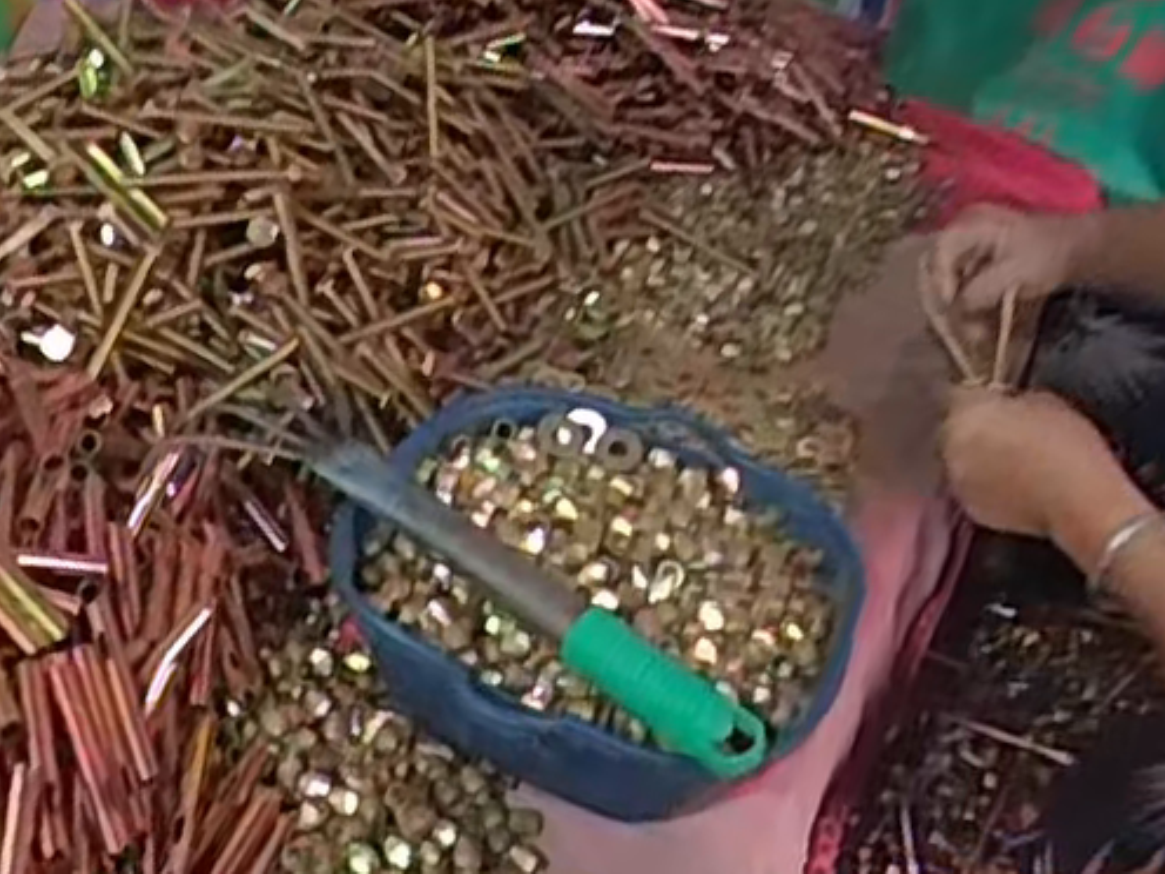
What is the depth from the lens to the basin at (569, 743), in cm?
66.4
